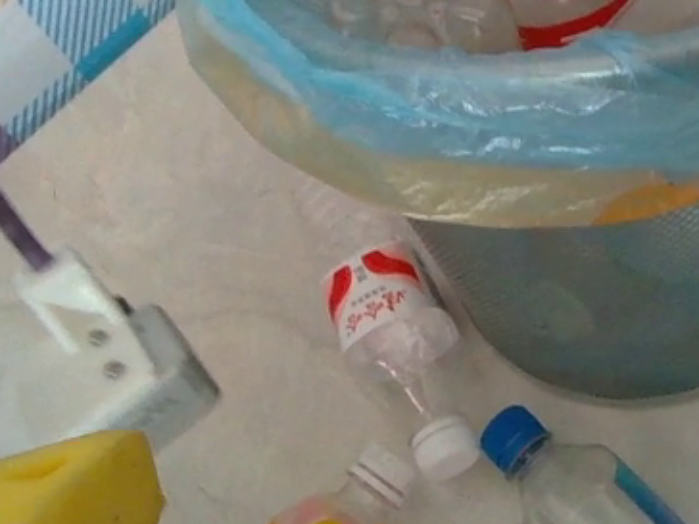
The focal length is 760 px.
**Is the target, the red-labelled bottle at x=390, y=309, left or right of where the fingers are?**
Left, that's it.

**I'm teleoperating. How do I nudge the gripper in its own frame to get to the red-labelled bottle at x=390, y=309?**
It's 3.7 cm to the left, 16.2 cm down and 26.1 cm forward in the gripper's frame.

